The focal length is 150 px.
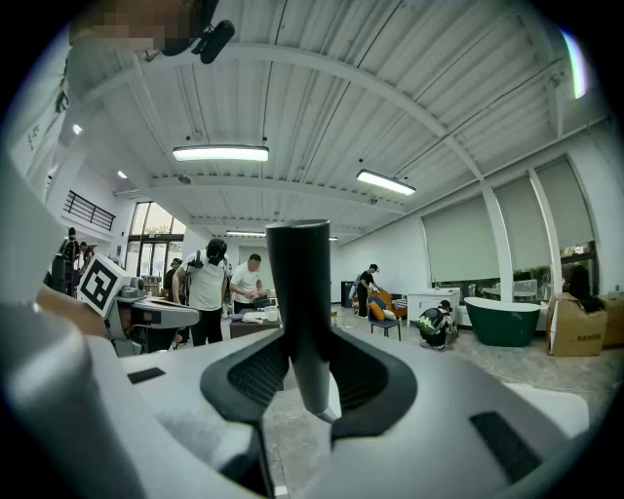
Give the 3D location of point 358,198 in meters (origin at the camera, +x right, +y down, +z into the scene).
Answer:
(0.898, -1.139, 2.778)

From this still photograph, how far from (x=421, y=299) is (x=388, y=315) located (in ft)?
3.328

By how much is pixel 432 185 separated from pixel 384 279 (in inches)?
109.77

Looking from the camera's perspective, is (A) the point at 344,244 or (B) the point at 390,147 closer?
(B) the point at 390,147

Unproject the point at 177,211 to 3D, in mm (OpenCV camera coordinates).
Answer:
(-3192, -1022, 2688)

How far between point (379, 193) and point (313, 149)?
174.6 centimetres

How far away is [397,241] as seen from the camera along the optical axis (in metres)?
3.732

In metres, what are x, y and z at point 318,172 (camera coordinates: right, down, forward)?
(0.079, -1.339, 2.189)

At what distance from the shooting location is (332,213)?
3797 millimetres

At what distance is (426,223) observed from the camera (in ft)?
9.697

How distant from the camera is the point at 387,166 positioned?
1.989 m

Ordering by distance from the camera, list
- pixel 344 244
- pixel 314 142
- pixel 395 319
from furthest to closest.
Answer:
pixel 344 244, pixel 395 319, pixel 314 142

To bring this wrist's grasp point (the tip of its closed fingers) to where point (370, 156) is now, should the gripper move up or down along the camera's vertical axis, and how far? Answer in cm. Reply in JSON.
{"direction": "up", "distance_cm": 148.0}

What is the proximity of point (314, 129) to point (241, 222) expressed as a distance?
10.450ft

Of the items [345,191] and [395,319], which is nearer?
[395,319]

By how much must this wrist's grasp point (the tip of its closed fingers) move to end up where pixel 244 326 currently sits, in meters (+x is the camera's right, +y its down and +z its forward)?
(-0.608, 0.578, 1.067)

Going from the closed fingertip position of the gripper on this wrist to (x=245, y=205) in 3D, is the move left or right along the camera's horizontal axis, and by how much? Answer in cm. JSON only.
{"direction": "left", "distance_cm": 153.7}

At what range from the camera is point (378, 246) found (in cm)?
440.6

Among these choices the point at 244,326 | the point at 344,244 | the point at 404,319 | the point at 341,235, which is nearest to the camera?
the point at 244,326

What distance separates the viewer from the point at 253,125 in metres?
1.277

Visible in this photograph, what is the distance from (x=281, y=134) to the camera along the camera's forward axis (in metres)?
1.448

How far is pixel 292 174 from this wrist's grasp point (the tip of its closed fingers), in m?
2.545

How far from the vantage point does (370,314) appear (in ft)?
7.337

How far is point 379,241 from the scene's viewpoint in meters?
4.369

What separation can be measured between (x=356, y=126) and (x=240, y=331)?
246.9cm

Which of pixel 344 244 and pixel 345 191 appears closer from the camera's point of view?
pixel 345 191

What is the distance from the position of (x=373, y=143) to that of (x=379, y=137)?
0.114 metres
